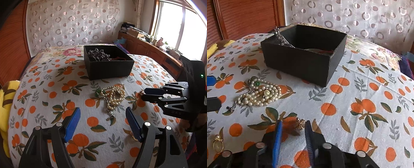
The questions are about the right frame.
- how far between the surface at [362, 37] and the surface at [215, 102]
No need to be exact. Tell me briefly.
- About 84 inches apart.
- At what distance from the camera does the surface at [379, 33] appear? No need to be exact. Answer in a sentence.
- The depth is 61 inches.
- How far does the surface at [266, 162] sit from the surface at [379, 33]? No need to be exact. Tell me briefly.
- About 84 inches apart.
- Tell me how far into the scene the surface at [215, 102] sits, measured from the camera. No need to be exact. Tell me briefly.
- Depth: 4 inches.
- Tell me if the surface at [362, 37] is beyond 160 inches from the camera.
- no
- Give the 3D distance separating the surface at [372, 65] and the surface at [312, 135]. No need to be exact. Tell me briefly.
- Close to 9 inches.
- The surface at [372, 65] vs the surface at [312, 135]: is the first one nearer the camera?
- no
